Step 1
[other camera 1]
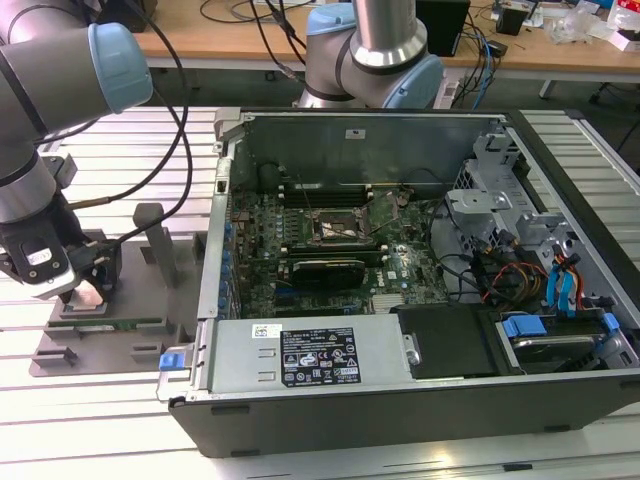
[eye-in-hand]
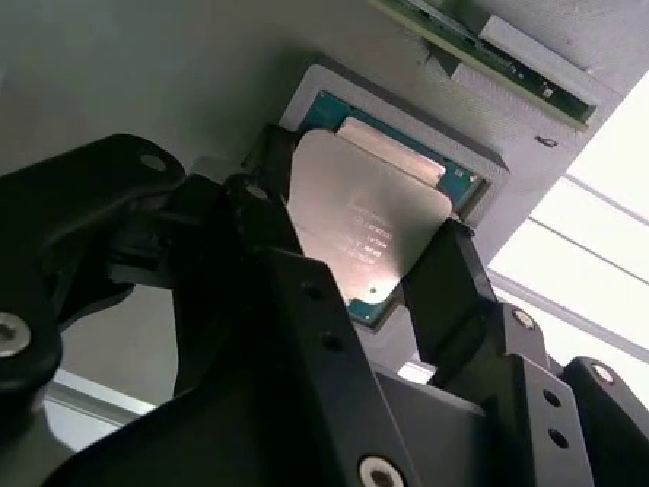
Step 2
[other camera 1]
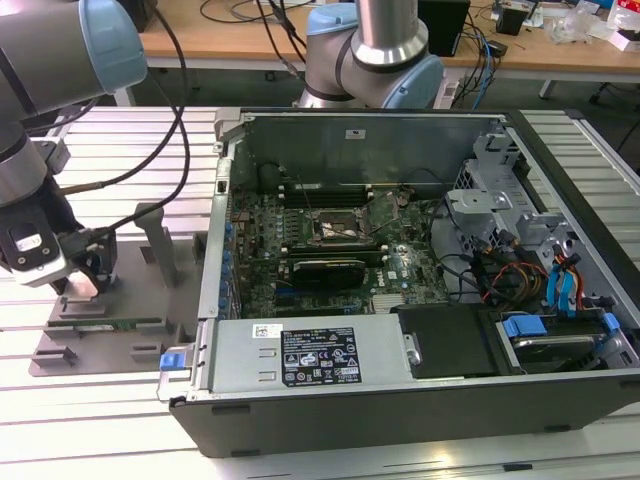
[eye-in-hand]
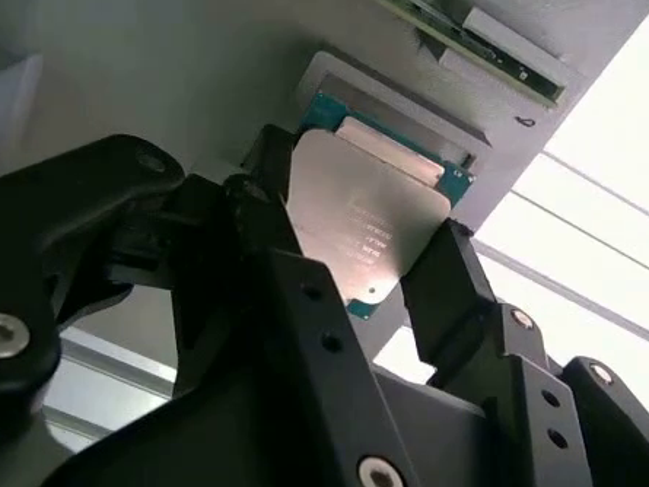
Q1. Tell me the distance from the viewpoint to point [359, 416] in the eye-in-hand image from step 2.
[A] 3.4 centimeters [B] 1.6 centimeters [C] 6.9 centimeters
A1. C

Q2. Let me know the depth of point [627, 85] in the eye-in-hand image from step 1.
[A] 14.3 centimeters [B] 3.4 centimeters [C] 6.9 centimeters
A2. A

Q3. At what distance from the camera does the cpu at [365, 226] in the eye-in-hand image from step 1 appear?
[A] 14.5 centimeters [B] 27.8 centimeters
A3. A

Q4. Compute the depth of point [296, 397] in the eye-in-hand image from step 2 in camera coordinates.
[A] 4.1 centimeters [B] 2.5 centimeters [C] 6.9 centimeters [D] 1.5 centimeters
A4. C

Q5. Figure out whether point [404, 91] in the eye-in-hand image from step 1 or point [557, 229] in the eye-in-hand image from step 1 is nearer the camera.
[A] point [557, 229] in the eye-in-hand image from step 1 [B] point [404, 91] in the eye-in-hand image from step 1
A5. B

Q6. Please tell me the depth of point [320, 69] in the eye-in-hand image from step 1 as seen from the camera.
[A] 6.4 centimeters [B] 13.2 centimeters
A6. B

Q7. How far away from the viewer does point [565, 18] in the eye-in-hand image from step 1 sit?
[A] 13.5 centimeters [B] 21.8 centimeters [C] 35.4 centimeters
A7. A

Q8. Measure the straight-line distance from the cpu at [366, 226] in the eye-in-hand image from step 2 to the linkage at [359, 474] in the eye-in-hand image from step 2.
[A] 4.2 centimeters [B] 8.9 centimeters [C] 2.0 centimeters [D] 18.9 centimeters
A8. B

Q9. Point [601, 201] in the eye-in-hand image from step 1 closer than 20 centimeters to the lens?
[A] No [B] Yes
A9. B

